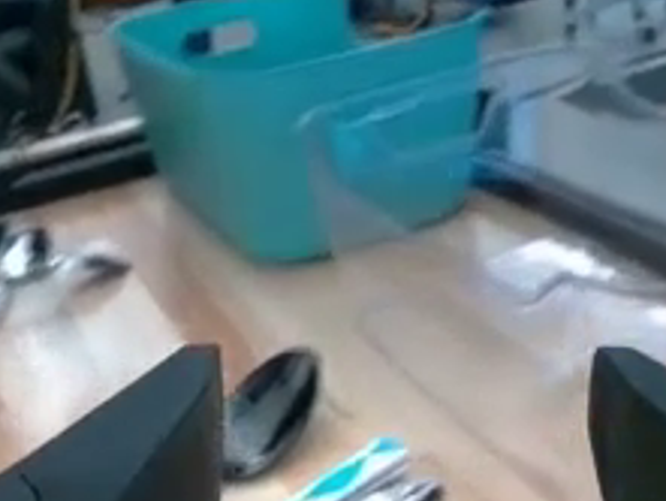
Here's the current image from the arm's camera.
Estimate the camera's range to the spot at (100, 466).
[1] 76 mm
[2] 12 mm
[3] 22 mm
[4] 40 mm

[1] 76 mm

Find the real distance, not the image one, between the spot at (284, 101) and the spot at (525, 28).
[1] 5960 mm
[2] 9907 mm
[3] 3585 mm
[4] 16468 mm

[3] 3585 mm

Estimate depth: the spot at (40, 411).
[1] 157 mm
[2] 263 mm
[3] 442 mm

[3] 442 mm

